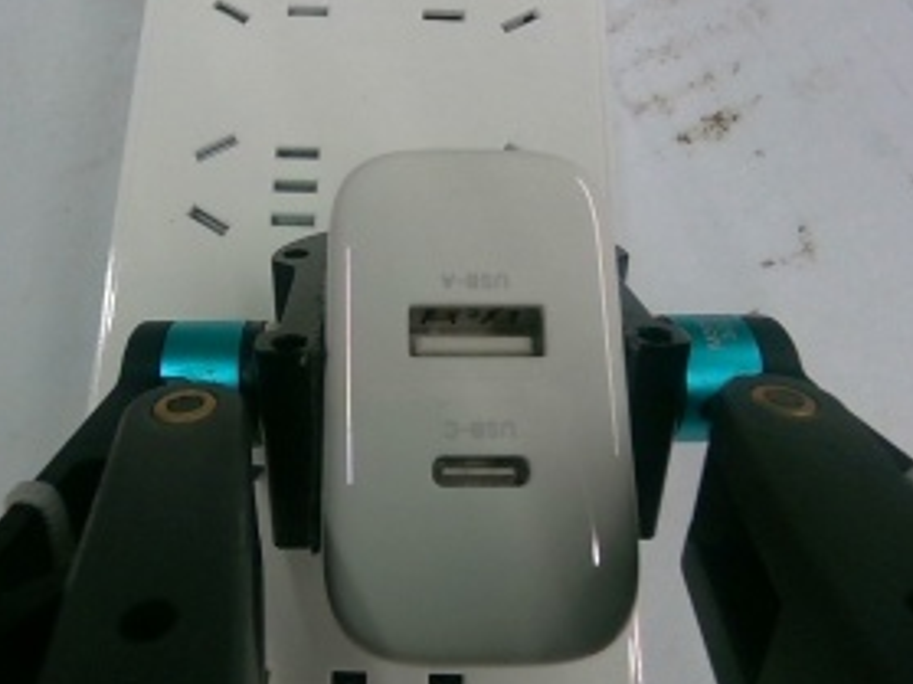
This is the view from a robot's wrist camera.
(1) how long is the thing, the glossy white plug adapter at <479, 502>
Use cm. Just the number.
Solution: 5.8
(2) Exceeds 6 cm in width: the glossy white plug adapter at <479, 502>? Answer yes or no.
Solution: No
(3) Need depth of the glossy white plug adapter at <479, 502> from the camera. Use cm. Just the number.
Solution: 7.5
